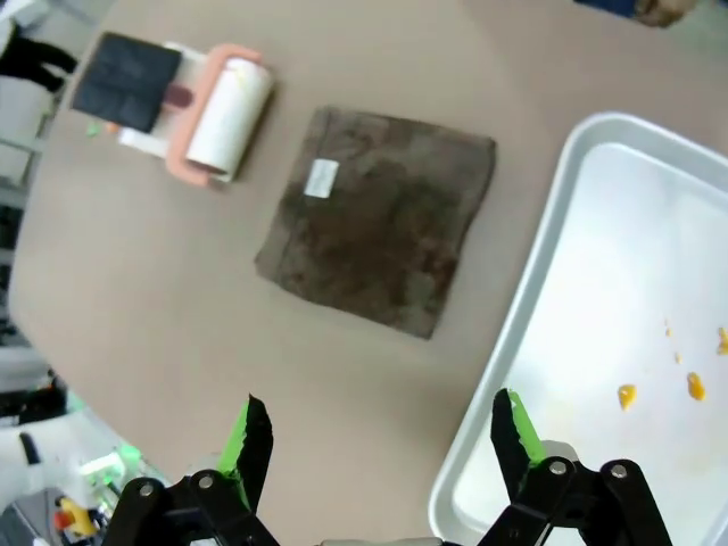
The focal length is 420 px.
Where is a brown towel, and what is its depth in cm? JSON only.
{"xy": [370, 250], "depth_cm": 32.4}
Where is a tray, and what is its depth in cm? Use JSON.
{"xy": [628, 264], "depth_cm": 26.6}
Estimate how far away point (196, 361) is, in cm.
38.6
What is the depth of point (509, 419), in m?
0.12
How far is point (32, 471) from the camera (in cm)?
43.4
